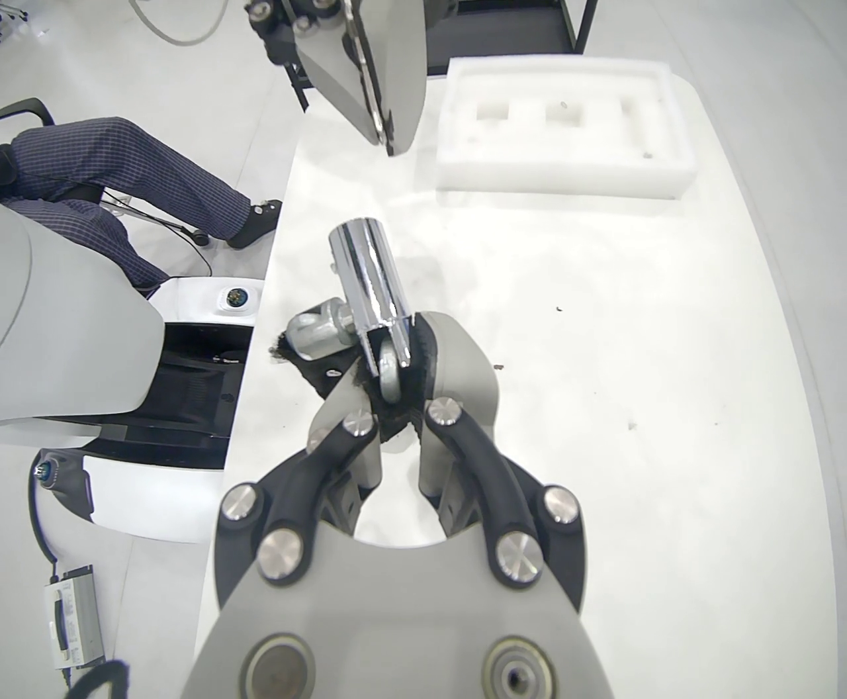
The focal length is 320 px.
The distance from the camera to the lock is 10.1 cm.
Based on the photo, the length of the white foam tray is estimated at 30.2 cm.
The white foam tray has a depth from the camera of 37.8 cm.
